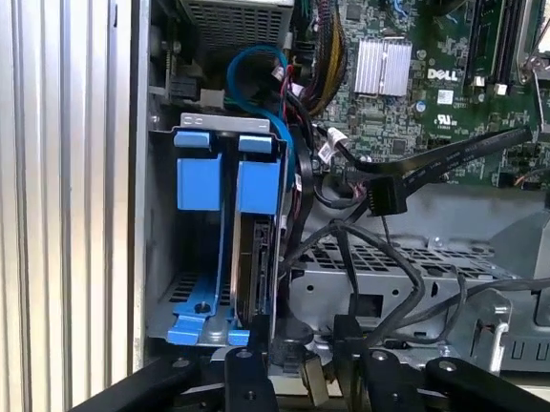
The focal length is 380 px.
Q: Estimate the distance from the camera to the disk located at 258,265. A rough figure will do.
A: roughly 0.20 metres
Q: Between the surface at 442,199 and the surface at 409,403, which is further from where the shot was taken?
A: the surface at 442,199
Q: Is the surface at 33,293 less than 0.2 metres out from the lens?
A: no
